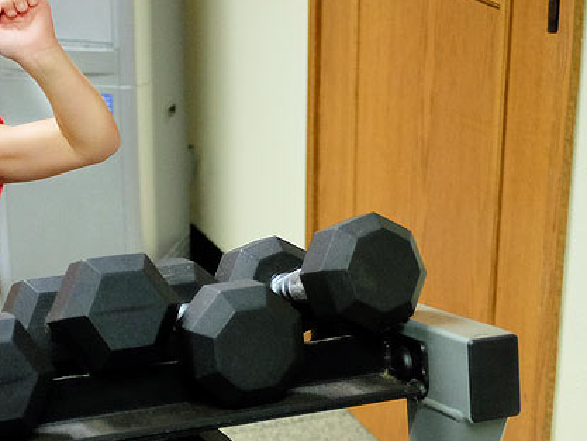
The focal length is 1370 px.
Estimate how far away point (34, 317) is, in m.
1.143
